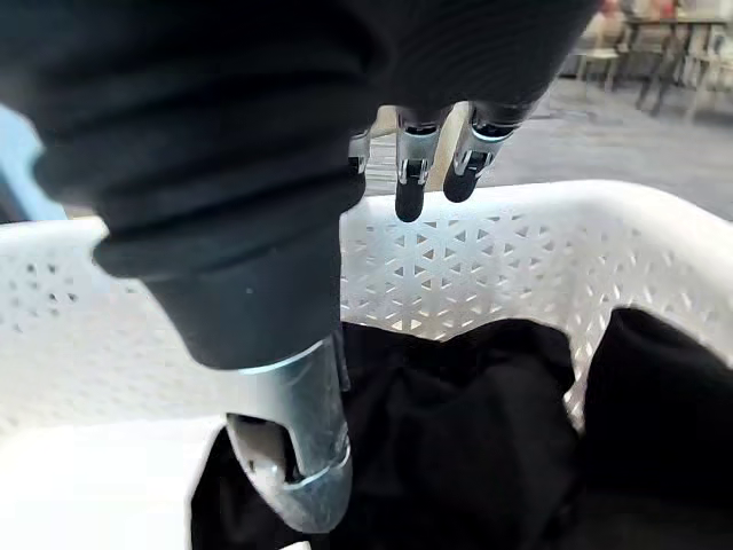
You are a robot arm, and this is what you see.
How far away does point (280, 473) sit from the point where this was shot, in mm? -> About 80 millimetres from the camera.
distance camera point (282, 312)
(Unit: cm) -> 6.0 centimetres.
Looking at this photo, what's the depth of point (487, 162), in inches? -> It's roughly 5.7 inches from the lens.
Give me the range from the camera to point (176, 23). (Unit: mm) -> The depth is 38 millimetres.
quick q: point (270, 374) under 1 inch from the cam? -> No
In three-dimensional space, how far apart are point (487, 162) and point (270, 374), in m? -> Just about 0.128 metres.
